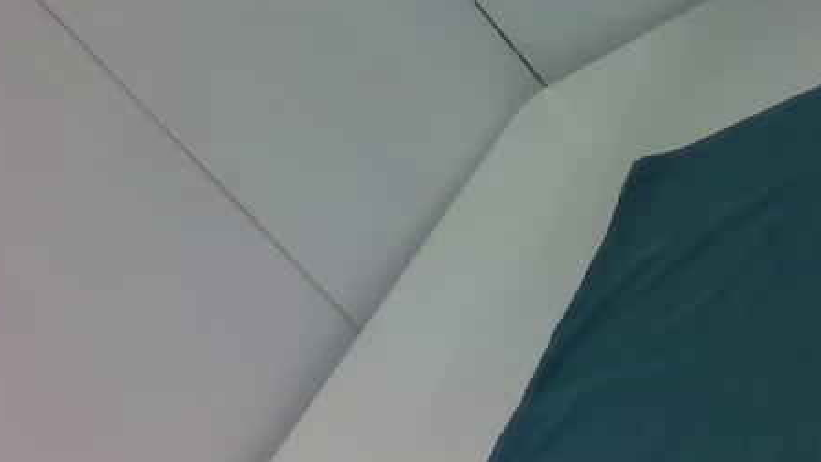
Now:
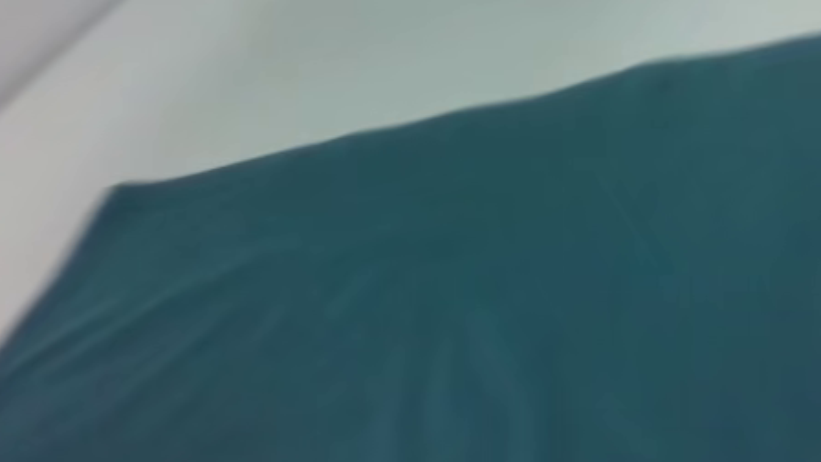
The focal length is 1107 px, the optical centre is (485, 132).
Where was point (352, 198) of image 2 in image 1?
[775, 273]
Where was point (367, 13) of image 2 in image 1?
[737, 101]
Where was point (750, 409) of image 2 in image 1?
out of view
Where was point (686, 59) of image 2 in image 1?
out of view
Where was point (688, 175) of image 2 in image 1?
out of view
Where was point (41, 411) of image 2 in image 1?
out of view
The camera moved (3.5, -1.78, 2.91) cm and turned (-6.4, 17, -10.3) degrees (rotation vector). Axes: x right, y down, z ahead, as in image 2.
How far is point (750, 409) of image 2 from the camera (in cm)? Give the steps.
Same point in image 1: out of view, so can't triangulate
Depth by eye ≈ 36.4 cm
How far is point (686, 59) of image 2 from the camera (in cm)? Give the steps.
Same point in image 1: out of view, so can't triangulate
Depth by eye ≈ 56.1 cm
